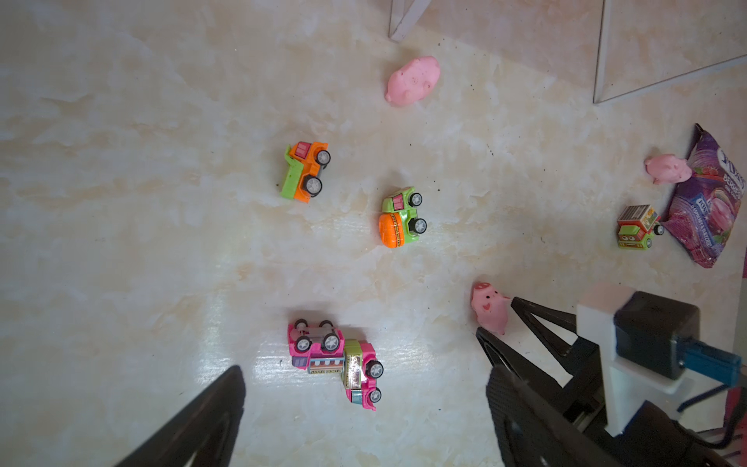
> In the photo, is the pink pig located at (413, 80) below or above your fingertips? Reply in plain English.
In the photo, the pink pig located at (413, 80) is above the fingertips.
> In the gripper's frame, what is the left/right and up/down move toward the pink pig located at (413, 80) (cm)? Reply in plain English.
The alignment correction needed for the pink pig located at (413, 80) in gripper coordinates is 4.3 cm to the right and 9.3 cm up.
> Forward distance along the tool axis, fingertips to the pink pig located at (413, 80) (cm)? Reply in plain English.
Along the gripper's pointing direction, the pink pig located at (413, 80) lies ahead of the fingertips by 19.6 cm.
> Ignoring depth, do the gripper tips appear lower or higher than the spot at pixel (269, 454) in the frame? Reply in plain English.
In the frame, the gripper tips appear higher than the spot at pixel (269, 454).
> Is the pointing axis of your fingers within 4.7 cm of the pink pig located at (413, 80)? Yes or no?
No.
